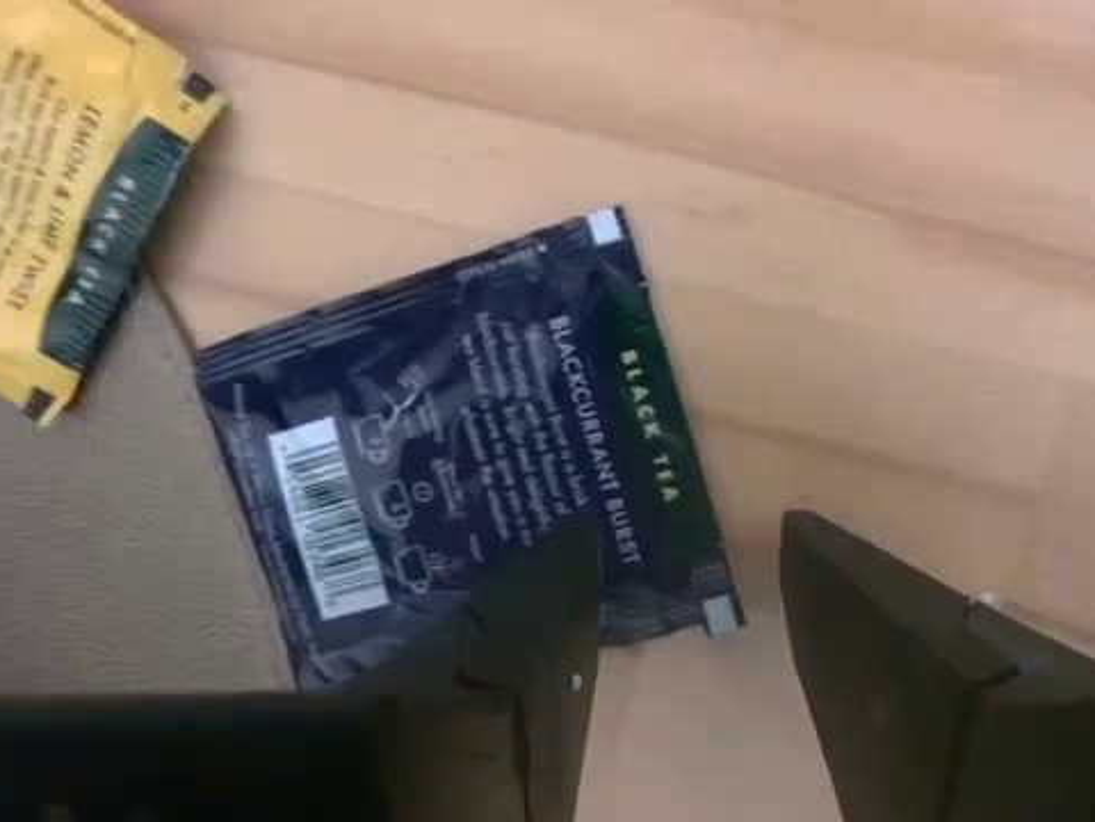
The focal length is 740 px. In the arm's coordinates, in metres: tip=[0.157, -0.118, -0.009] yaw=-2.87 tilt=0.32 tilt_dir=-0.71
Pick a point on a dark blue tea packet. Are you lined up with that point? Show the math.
Dark blue tea packet: at (448, 412)
Going straight down, the gripper lands at: (704, 531)
Gap right in the picture ≈ -0.041 m
Gap up in the picture ≈ 0.019 m
Picture right, in the arm's axes = (cos(yaw), sin(yaw)) = (cos(-2.87), sin(-2.87)) = (-0.963, -0.268)
Picture up, in the arm's axes = (-sin(yaw), cos(yaw)) = (0.268, -0.963)
Move = gap right × picture right + gap up × picture up = -0.041 × (-0.963, -0.268) + 0.019 × (0.268, -0.963) = (0.045, -0.007) m
Target = tip + move = (0.157, -0.118) + (0.045, -0.007) = (0.202, -0.125) m
Length of the move = √(0.045² + (-0.007)²) = 0.046 m
Lined up (within 0.02 m)? 0.046 ≥ 0.02, so no
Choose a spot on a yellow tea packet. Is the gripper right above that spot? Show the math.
Yellow tea packet: at (58, 106)
Going straight down, the gripper lands at: (704, 531)
Gap right in the picture ≈ -0.102 m
Gap up in the picture ≈ 0.067 m
Picture right, in the arm's axes = (cos(yaw), sin(yaw)) = (cos(-2.87), sin(-2.87)) = (-0.963, -0.268)
Picture up, in the arm's axes = (-sin(yaw), cos(yaw)) = (0.268, -0.963)
Move = gap right × picture right + gap up × picture up = -0.102 × (-0.963, -0.268) + 0.067 × (0.268, -0.963) = (0.116, -0.037) m
Target = tip + move = (0.157, -0.118) + (0.116, -0.037) = (0.273, -0.155) m
Length of the move = √(0.116² + (-0.037)²) = 0.122 m
Lined up (within 0.02 m)? 0.122 ≥ 0.02, so no
